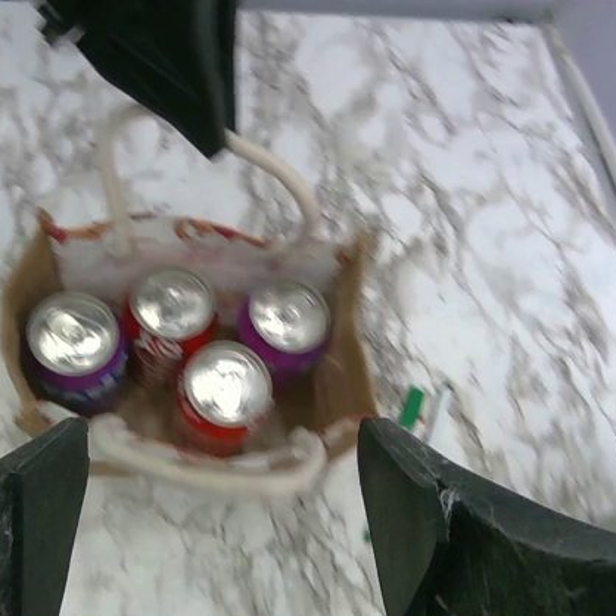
How far forward along the approach axis does the purple can located at (75,338) sit relative to the gripper's fingertips, in cm? Just the number.
Answer:
15.8
How far forward along the approach axis does the red can located at (170,320) sit relative to the gripper's fingertips, in cm? Just the number.
Answer:
17.5
How far forward along the approach axis does the canvas bag located at (98,258) sit relative to the gripper's fingertips, in cm? Just the number.
Answer:
21.2
Looking at the gripper, is the red can located at (170,320) off to its left or its right?
Answer:
left
Is it a move to the right to line the TCP up with the purple can located at (75,338)? True or false?
Answer:
false
